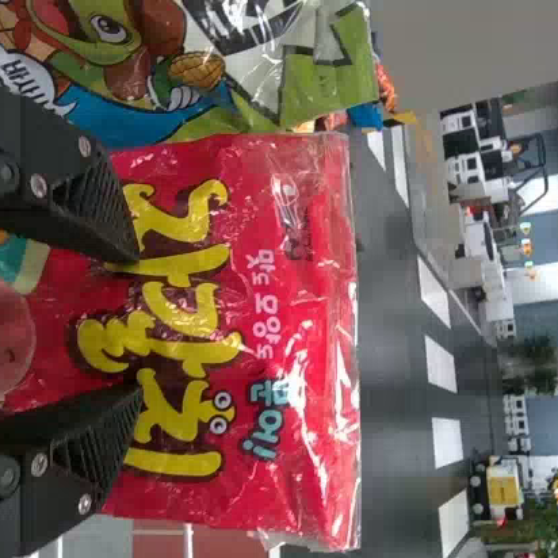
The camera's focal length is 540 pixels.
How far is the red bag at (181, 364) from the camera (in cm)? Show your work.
Actual span ≈ 12.3 cm
Edge pixels: (179, 146), (183, 521)
Span in pixels = √((183 - 179)² + (521 - 146)²) = 375 px
Distance = focal length × actual span / span in pixels = 540 × 12.3 / 375 = 17.7 cm
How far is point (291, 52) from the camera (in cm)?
21.1
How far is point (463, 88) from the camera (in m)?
2.102
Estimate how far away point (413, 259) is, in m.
5.871
